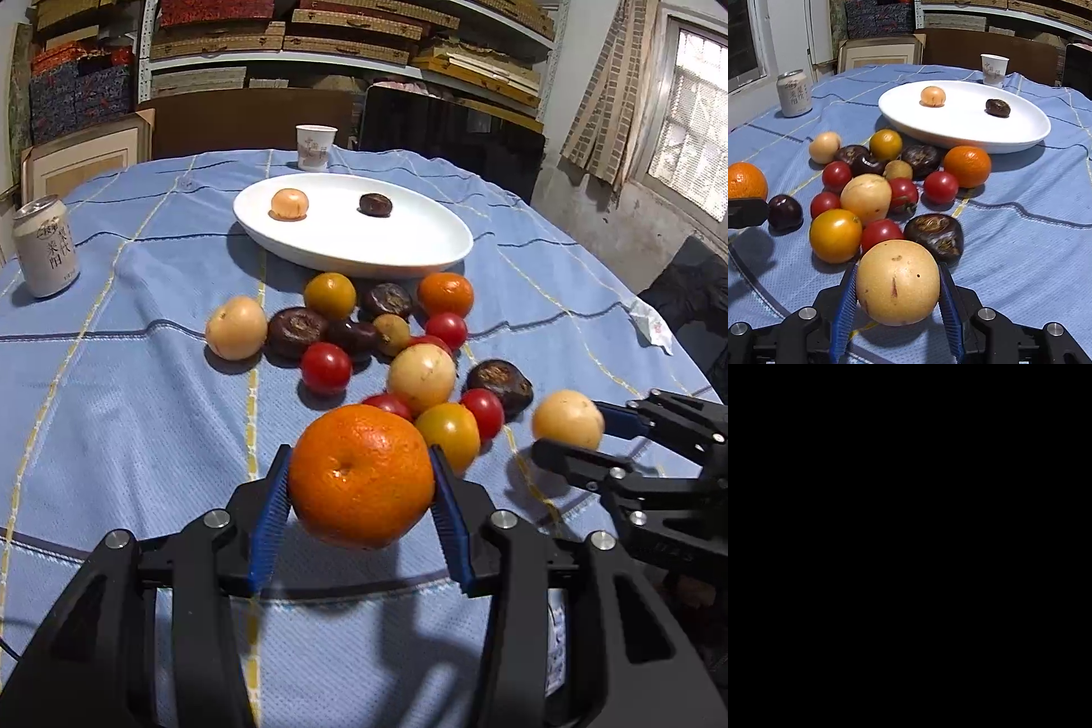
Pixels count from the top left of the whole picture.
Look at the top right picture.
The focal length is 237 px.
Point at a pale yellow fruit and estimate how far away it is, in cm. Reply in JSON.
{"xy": [898, 282], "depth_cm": 9.5}
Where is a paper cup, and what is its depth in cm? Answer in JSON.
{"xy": [994, 69], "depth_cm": 48.0}
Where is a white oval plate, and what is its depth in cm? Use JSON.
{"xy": [1024, 129], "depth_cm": 30.5}
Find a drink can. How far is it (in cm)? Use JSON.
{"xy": [794, 93], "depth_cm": 38.2}
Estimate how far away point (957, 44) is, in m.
1.140
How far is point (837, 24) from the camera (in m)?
1.339
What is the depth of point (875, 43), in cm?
132.2
